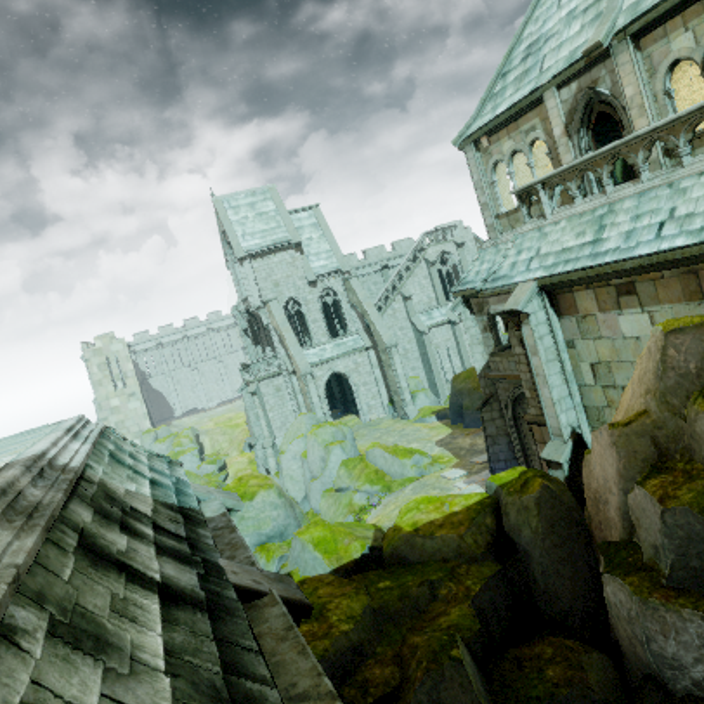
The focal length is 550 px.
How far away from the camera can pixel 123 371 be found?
200ft

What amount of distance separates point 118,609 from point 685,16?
1678cm

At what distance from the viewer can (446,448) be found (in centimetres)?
3321

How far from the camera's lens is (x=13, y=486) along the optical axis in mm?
3856

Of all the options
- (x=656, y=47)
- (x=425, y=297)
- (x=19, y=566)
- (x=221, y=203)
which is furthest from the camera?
(x=425, y=297)

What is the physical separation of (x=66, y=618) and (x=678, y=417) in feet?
32.6

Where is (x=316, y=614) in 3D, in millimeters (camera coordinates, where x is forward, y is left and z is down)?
(10675, 741, 4977)

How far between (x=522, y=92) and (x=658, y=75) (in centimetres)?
470

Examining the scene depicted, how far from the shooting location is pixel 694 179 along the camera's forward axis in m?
12.0

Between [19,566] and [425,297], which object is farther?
[425,297]

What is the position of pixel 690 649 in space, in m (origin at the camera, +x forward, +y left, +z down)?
(8.64, -4.74, 4.21)

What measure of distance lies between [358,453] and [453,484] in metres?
9.74

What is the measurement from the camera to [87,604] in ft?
9.81

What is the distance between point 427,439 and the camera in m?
36.0

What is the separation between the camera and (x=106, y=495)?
537 centimetres

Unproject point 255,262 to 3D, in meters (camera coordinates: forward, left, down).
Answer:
(43.41, 7.86, -7.15)

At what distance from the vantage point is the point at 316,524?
1397 centimetres

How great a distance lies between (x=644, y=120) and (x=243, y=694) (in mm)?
16619

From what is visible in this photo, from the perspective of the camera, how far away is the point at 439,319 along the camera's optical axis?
48779 millimetres

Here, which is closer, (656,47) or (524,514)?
(524,514)

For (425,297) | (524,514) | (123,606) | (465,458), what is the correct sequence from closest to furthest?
(123,606) < (524,514) < (465,458) < (425,297)

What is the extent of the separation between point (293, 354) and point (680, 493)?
32642 millimetres
